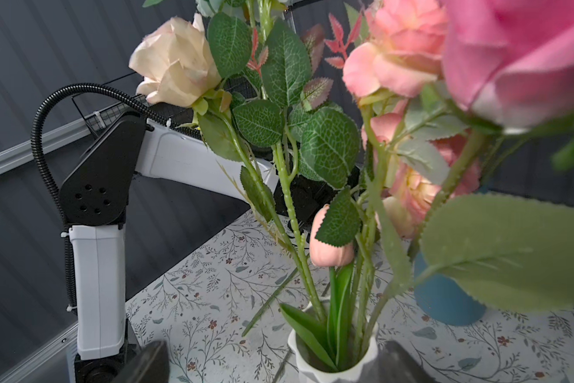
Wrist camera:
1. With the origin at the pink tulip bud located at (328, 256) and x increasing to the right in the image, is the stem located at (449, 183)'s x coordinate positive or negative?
Positive
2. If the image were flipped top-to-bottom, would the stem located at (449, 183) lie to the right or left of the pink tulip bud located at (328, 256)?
Right
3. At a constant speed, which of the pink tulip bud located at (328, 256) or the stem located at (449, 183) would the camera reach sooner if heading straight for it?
The stem
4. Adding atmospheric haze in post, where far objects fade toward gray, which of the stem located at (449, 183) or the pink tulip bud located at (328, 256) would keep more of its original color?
The stem
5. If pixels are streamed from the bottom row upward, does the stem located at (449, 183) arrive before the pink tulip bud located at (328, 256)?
No
